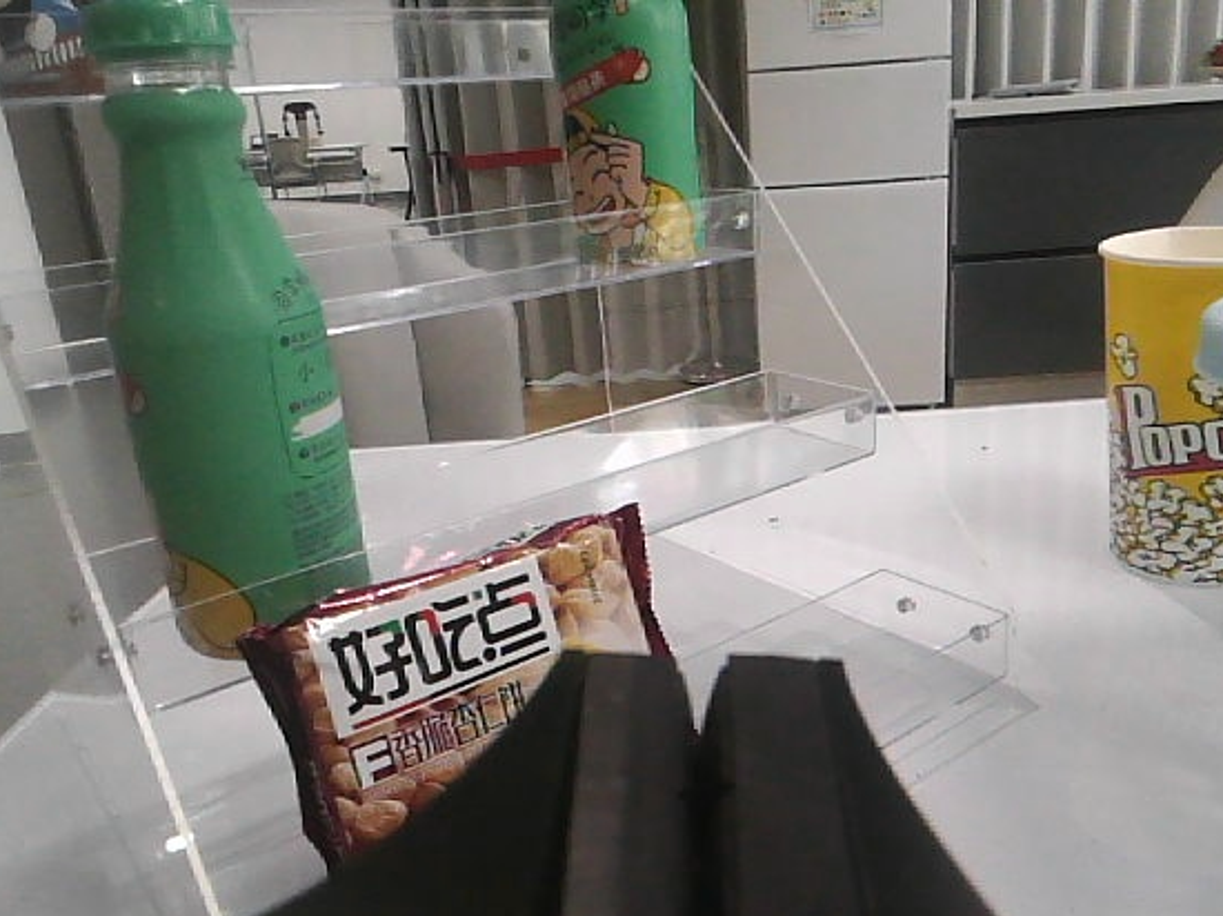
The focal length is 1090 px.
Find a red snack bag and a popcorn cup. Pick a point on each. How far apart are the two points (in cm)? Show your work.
Red snack bag: pixel (392, 679), depth ~ 34.2 cm
Popcorn cup: pixel (1181, 432), depth ~ 56.1 cm
Gap in the image plane ~ 35.3 cm
Depth gap = 56.1 - 34.2 = 21.9 cm
Distance = sqrt(gap in the image plane**2 + depth gap**2) = sqrt(35.3**2 + 21.9**2) = 41.5 cm
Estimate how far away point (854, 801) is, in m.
0.09
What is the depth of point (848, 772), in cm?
9.3
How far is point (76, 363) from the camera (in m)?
0.39
